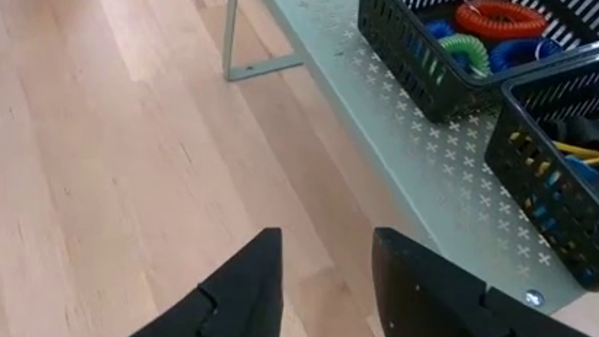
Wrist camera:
point (529, 7) depth value = 338mm
point (447, 10) depth value = 340mm
point (198, 299) depth value = 70mm
